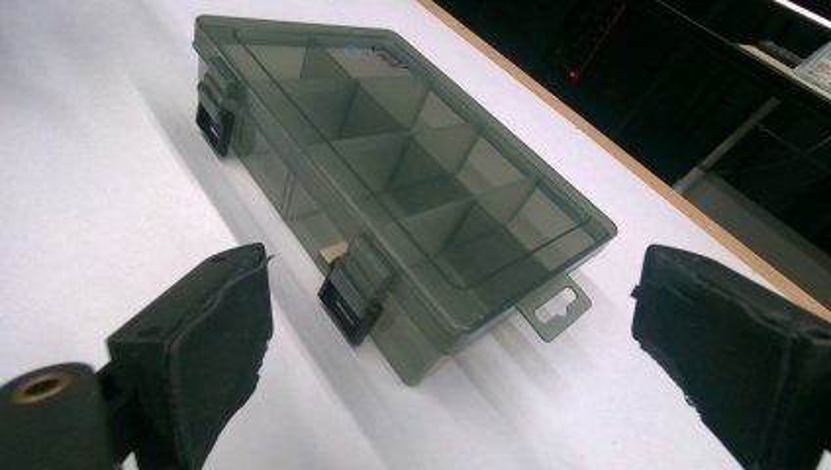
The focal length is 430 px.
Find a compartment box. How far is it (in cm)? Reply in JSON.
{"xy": [445, 230], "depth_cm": 20.0}
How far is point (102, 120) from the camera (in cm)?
19.9
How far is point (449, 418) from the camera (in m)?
0.163
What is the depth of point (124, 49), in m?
0.241
